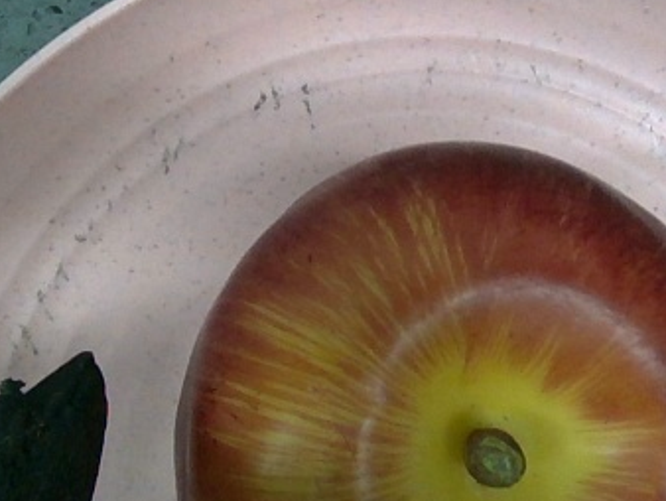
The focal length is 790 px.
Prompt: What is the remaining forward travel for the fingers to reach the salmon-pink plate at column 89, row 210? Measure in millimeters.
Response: about 56 millimeters

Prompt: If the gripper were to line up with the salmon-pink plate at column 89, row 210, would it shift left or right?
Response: left

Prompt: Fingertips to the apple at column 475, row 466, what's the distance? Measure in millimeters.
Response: about 19 millimeters

